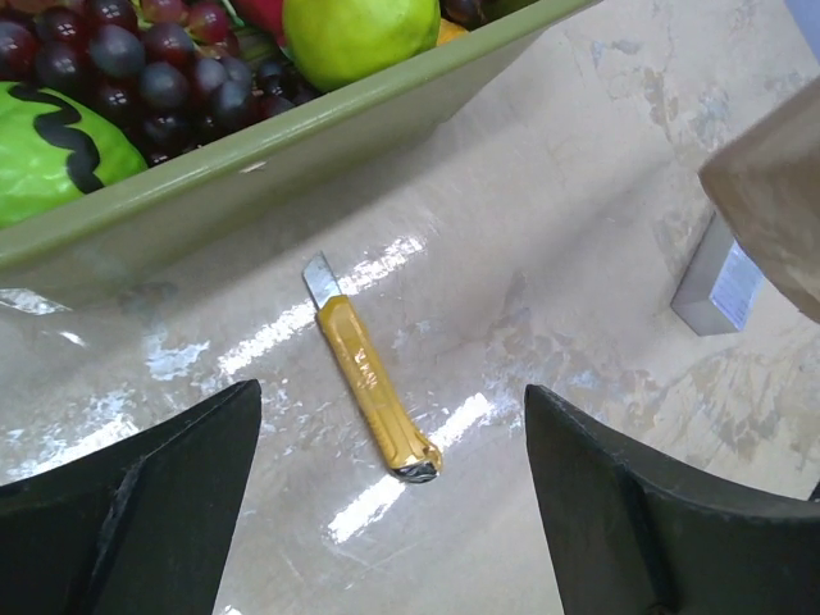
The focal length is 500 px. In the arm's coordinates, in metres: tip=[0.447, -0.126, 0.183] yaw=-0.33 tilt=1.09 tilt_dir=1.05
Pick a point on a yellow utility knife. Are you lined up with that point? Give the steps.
Yellow utility knife: pixel (411, 455)
Going straight down, the gripper lands at: (306, 407)
Error right in the picture ≈ 0.063 m
Error up in the picture ≈ -0.028 m
Picture right, in the arm's axes = (cos(yaw), sin(yaw)) = (cos(-0.33), sin(-0.33)) = (0.946, -0.324)
Picture up, in the arm's axes = (-sin(yaw), cos(yaw)) = (0.324, 0.946)
Move = error right · picture right + error up · picture up = 0.063 · (0.946, -0.324) + (-0.028) · (0.324, 0.946) = (0.051, -0.047) m
New position = tip + move = (0.447, -0.126) + (0.051, -0.047) = (0.498, -0.173) m
Distance to move = √(0.051² + (-0.047)²) = 0.069 m
Lined up (within 0.02 m)? 0.069 ≥ 0.02, so no
